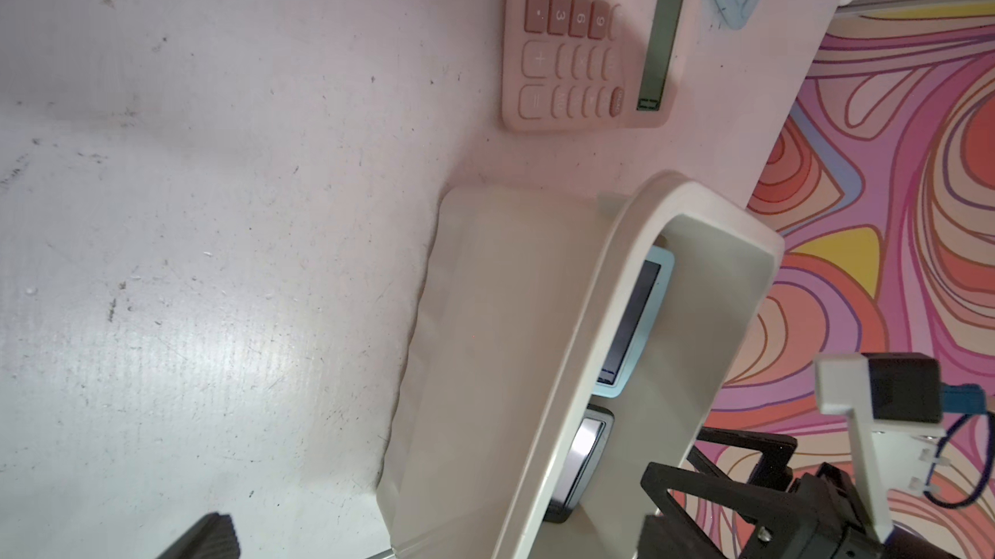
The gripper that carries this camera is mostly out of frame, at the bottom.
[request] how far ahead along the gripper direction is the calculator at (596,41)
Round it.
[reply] about 24 centimeters
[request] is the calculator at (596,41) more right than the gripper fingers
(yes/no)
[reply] yes
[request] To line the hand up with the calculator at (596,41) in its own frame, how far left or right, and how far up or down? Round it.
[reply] right by 9 centimeters; up by 13 centimeters
